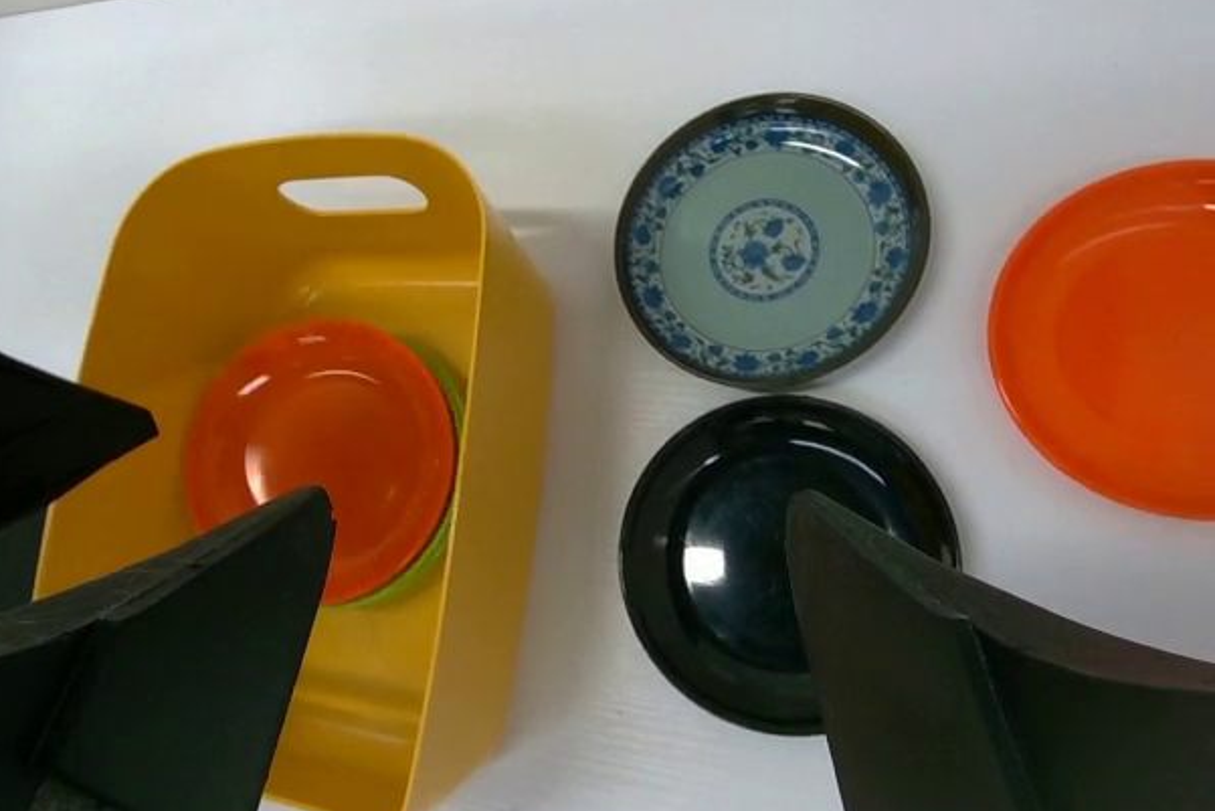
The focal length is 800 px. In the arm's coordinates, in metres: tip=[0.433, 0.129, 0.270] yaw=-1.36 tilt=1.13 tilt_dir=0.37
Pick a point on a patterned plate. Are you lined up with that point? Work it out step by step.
Patterned plate: at (777, 227)
Spot straight below the gripper: (749, 559)
Gap right in the image: about 0.022 m
Gap up in the image: about 0.164 m
Image right, in the arm's axes = (cos(yaw), sin(yaw)) = (cos(-1.36), sin(-1.36)) = (0.209, -0.978)
Image up, in the arm's axes = (-sin(yaw), cos(yaw)) = (0.978, 0.209)
Move = gap right * image right + gap up * image up = 0.022 * (0.209, -0.978) + 0.164 * (0.978, 0.209) = (0.165, 0.013) m
Target = tip + move = (0.433, 0.129) + (0.165, 0.013) = (0.598, 0.142) m
Distance to move = sqrt(0.165^2 + 0.013^2) = 0.166 m
Lined up (within 0.02 m)? 0.166 >= 0.02, so no
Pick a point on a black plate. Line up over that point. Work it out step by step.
Black plate: at (704, 567)
Spot straight below the gripper: (749, 559)
Gap right in the image: about -0.022 m
Gap up in the image: about -0.003 m
Image right, in the arm's axes = (cos(yaw), sin(yaw)) = (cos(-1.36), sin(-1.36)) = (0.209, -0.978)
Image up, in the arm's axes = (-sin(yaw), cos(yaw)) = (0.978, 0.209)
Move = gap right * image right + gap up * image up = -0.022 * (0.209, -0.978) + (-0.003) * (0.978, 0.209) = (-0.008, 0.021) m
Target = tip + move = (0.433, 0.129) + (-0.008, 0.021) = (0.425, 0.150) m
Distance to move = sqrt((-0.008)^2 + 0.021^2) = 0.022 m
Lined up before moving (within 0.02 m)? 0.022 >= 0.02, so no
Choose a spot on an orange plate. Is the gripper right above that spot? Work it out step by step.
Orange plate: at (1100, 308)
Spot straight below the gripper: (749, 559)
Gap right in the image: about 0.158 m
Gap up in the image: about 0.105 m
Image right, in the arm's axes = (cos(yaw), sin(yaw)) = (cos(-1.36), sin(-1.36)) = (0.209, -0.978)
Image up, in the arm's axes = (-sin(yaw), cos(yaw)) = (0.978, 0.209)
Move = gap right * image right + gap up * image up = 0.158 * (0.209, -0.978) + 0.105 * (0.978, 0.209) = (0.136, -0.133) m
Target = tip + move = (0.433, 0.129) + (0.136, -0.133) = (0.569, -0.004) m
Distance to move = sqrt(0.136^2 + (-0.133)^2) = 0.190 m
Lined up (within 0.02 m)? 0.190 >= 0.02, so no
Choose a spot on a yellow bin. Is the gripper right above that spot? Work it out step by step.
Yellow bin: at (219, 259)
Spot straight below the gripper: (749, 559)
Gap right in the image: about -0.269 m
Gap up in the image: about 0.162 m
Image right, in the arm's axes = (cos(yaw), sin(yaw)) = (cos(-1.36), sin(-1.36)) = (0.209, -0.978)
Image up, in the arm's axes = (-sin(yaw), cos(yaw)) = (0.978, 0.209)
Move = gap right * image right + gap up * image up = -0.269 * (0.209, -0.978) + 0.162 * (0.978, 0.209) = (0.102, 0.297) m
Target = tip + move = (0.433, 0.129) + (0.102, 0.297) = (0.535, 0.426) m
Distance to move = sqrt(0.102^2 + 0.297^2) = 0.314 m
Lined up (within 0.02 m)? 0.314 >= 0.02, so no
